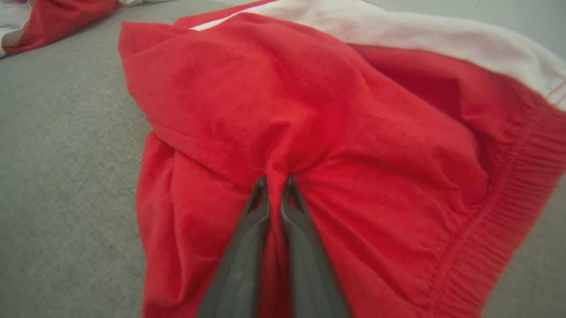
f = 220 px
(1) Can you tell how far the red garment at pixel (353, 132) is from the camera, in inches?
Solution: 3.7 inches
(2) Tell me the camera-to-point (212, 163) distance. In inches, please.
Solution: 3.9 inches
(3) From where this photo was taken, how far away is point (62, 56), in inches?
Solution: 7.4 inches
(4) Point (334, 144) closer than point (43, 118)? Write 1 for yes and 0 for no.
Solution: 1
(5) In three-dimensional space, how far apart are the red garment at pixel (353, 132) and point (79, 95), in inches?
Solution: 7.7 inches
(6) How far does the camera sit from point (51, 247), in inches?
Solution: 3.9 inches
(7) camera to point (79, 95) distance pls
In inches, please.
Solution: 6.1 inches
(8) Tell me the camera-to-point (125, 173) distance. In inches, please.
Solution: 4.6 inches
